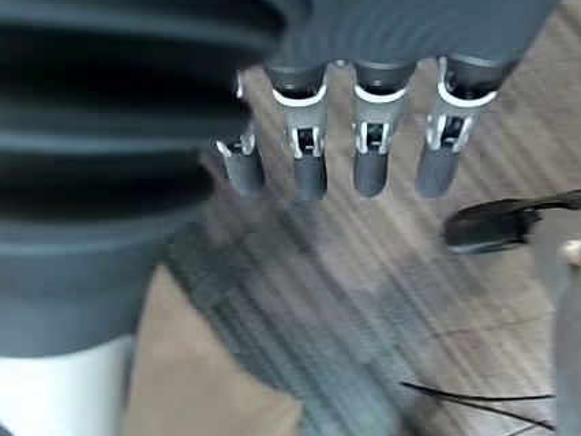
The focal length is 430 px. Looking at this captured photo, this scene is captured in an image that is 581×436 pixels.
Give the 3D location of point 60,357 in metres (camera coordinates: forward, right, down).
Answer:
(0.069, -0.037, 0.023)

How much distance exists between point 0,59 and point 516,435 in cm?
73.9

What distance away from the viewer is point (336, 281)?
0.668 metres

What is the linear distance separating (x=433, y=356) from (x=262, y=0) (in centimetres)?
65.5

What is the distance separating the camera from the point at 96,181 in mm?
59

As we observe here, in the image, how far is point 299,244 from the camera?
680 mm

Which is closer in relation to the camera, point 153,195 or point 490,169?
point 153,195

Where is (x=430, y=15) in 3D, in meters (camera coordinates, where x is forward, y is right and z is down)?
(0.079, 0.025, -0.035)

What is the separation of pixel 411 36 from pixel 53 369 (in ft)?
0.280

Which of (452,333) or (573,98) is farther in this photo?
(452,333)

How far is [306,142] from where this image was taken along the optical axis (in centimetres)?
17.1

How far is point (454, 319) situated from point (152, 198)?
62.1cm

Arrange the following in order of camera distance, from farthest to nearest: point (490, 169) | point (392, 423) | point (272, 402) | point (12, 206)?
point (392, 423) > point (490, 169) > point (272, 402) > point (12, 206)

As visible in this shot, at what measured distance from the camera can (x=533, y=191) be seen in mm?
545

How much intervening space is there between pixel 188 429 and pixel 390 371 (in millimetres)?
381

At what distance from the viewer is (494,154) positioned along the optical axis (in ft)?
1.830

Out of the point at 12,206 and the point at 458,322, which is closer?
the point at 12,206

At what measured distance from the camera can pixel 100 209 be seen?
0.059 m

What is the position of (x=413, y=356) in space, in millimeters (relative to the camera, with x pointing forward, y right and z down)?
(640, 192, 215)

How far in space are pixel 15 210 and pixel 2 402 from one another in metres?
0.036

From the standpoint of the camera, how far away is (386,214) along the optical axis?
2.039ft

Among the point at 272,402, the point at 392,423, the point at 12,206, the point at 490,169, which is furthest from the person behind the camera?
the point at 392,423

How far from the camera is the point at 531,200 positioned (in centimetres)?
53.6
